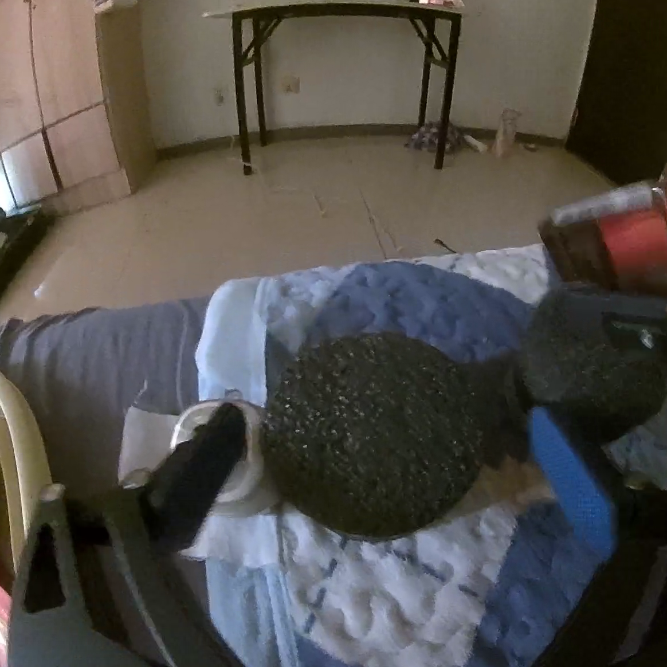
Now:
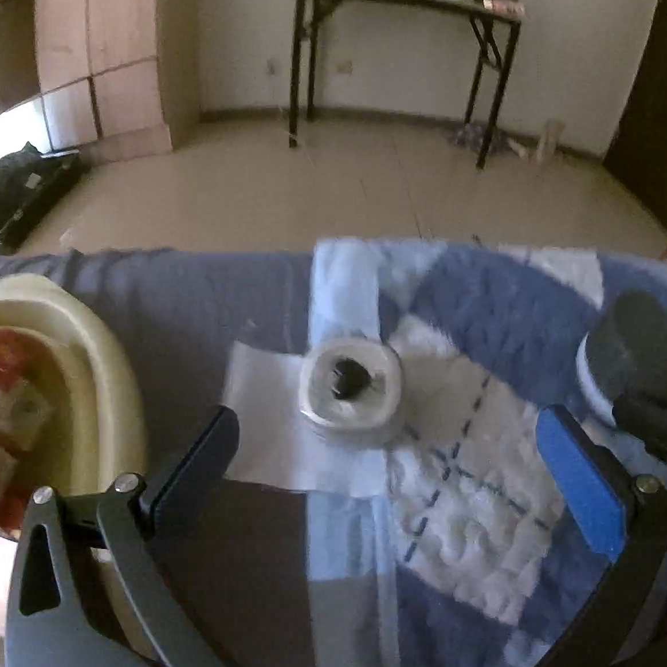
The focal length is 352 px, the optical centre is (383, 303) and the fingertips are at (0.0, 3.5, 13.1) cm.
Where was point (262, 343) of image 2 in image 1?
[156, 404]
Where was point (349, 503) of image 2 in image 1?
[243, 572]
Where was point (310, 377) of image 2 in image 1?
[173, 444]
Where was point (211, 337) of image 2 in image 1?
[112, 401]
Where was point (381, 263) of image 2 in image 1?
[273, 302]
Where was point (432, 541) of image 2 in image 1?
[333, 613]
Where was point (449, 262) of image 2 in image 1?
[351, 287]
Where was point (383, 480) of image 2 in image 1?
[274, 549]
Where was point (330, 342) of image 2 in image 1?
[198, 404]
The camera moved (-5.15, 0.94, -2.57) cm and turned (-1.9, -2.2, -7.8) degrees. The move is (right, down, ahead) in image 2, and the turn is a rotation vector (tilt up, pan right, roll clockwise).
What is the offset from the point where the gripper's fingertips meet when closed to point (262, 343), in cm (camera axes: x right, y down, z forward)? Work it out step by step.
In image 1: (156, 404)
Lens distortion: too large to triangulate
Depth: about 17.4 cm
Right of the camera: about -6.2 cm
Down from the camera: about 2.1 cm
Offset = (right, down, depth) - fingertips = (-6.2, 2.1, 17.4) - (0.0, 3.5, 13.1) = (-6.2, -1.4, 4.3) cm
Between the fingers? no
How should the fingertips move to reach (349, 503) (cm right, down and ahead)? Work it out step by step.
In image 1: (243, 572)
Lens distortion: too large to triangulate
Depth: about 13.2 cm
Right of the camera: about -1.4 cm
Down from the camera: about 8.5 cm
Offset = (right, down, depth) - fingertips = (-1.4, 8.5, 13.2) - (0.0, 3.5, 13.1) = (-1.4, 5.0, 0.1) cm
Between the fingers? no
